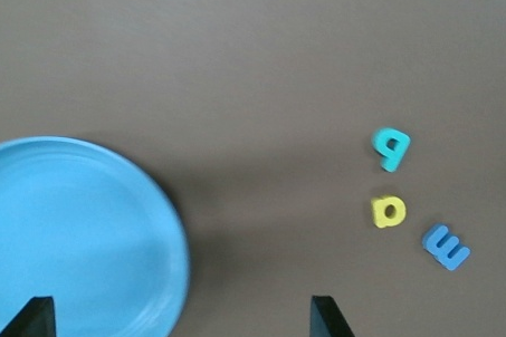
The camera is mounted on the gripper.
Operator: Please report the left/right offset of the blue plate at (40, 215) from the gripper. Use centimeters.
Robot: 12.2 cm to the left
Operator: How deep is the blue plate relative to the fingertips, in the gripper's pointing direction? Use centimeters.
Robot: approx. 17.1 cm
